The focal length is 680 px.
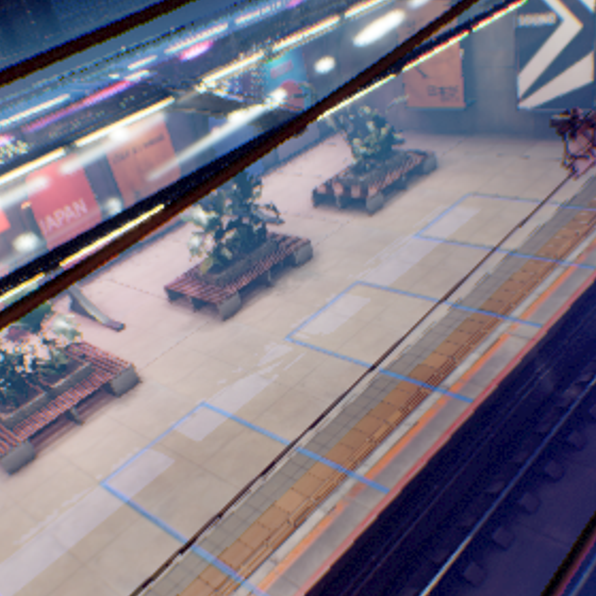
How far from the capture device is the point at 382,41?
1127 inches

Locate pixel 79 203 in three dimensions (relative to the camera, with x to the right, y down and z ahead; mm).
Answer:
(-7263, -3010, 23078)

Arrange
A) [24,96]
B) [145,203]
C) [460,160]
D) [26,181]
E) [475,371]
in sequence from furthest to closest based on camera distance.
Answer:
[460,160], [26,181], [24,96], [475,371], [145,203]

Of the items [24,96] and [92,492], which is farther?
[24,96]

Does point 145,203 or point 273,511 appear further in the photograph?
point 273,511

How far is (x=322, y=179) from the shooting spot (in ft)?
89.3

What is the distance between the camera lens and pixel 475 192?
23013 mm

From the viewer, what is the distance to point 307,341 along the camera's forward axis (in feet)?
57.7

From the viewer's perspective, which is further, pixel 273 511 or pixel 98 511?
pixel 98 511

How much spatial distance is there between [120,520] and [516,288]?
36.6 ft

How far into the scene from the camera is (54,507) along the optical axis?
46.5 feet

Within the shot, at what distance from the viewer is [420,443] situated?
13501mm

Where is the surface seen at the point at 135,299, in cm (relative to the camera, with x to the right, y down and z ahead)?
(-524, 15, 2199)

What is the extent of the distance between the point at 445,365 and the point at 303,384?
3.33 meters

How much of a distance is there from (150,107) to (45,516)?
8580 mm

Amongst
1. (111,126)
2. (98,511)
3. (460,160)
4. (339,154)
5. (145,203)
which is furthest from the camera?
(339,154)

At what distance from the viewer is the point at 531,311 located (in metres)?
16.6

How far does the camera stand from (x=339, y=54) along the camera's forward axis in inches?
1196

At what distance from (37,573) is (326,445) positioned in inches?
246

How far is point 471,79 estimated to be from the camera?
26.7 m

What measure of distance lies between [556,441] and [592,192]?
991 centimetres

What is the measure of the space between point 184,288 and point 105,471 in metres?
6.99

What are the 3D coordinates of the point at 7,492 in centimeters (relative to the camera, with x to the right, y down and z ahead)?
(-660, 447, 1497)
